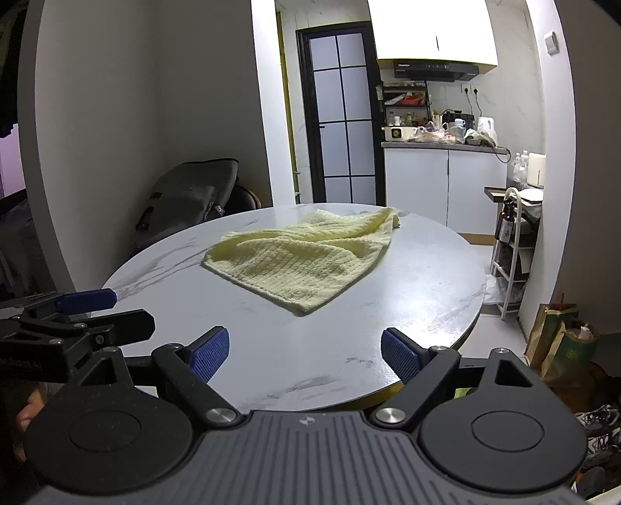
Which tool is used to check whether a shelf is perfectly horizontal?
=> A spirit level
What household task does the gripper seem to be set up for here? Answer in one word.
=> Folding
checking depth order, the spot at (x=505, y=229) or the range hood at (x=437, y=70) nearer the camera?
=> The spot at (x=505, y=229)
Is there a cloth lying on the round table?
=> Yes, there is.
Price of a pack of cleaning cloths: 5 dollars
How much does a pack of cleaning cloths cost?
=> 5 dollars
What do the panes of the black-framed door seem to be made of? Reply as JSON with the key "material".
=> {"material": "glass"}
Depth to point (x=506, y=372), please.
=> Approx. 73 millimeters
